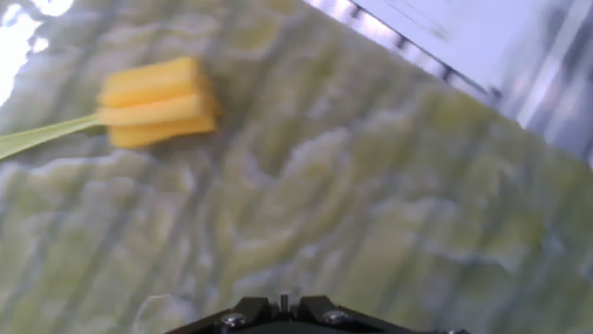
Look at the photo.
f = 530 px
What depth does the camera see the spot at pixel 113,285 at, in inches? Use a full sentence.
Relative to the camera, the spot at pixel 113,285 sits at a depth of 16 inches.
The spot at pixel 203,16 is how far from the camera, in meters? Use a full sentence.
The spot at pixel 203,16 has a depth from the camera of 0.39 meters.
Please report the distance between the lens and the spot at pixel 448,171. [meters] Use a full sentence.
Relative to the camera, the spot at pixel 448,171 sits at a depth of 0.39 meters.
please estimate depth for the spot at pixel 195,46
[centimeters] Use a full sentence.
Seen from the camera, the spot at pixel 195,46 lies at a depth of 39 centimeters.
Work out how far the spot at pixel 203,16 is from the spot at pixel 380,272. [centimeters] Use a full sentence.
The spot at pixel 203,16 and the spot at pixel 380,272 sit about 23 centimeters from each other.
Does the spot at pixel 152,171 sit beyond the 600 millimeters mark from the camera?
Nope.
